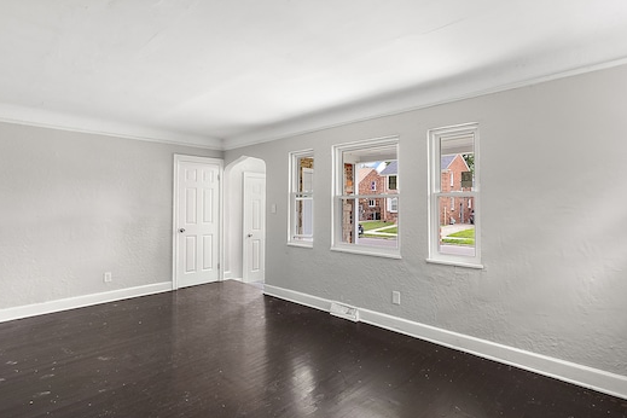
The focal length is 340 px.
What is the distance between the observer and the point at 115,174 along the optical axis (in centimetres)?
485

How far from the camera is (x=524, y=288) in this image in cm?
283

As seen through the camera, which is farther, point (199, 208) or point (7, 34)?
point (199, 208)

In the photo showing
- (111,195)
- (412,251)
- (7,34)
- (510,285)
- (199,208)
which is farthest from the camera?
(199,208)

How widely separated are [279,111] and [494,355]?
3464 millimetres

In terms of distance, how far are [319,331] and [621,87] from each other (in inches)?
129

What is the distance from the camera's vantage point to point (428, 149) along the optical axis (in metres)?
3.45

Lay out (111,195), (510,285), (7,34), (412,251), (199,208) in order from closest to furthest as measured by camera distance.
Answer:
(7,34) → (510,285) → (412,251) → (111,195) → (199,208)

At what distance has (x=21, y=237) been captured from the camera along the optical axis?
410 cm

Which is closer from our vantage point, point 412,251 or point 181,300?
point 412,251

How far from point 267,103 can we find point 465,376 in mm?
3312

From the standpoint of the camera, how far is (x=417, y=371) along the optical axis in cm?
275

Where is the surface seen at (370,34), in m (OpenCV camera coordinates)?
(0.39, -1.19, 2.34)

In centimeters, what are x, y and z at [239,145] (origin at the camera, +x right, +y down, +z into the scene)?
(-122, -105, 567)

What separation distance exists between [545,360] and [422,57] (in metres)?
2.61

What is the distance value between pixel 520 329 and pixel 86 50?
4103 mm

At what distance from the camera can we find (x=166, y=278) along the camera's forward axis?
536 centimetres

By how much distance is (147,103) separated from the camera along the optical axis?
3892mm

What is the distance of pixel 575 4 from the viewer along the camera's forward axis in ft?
6.46

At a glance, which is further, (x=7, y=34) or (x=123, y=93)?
(x=123, y=93)

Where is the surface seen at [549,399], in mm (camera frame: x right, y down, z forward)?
(1656, 1337, 2358)

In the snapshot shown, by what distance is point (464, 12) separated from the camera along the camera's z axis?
206cm

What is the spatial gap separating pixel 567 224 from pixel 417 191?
130 cm
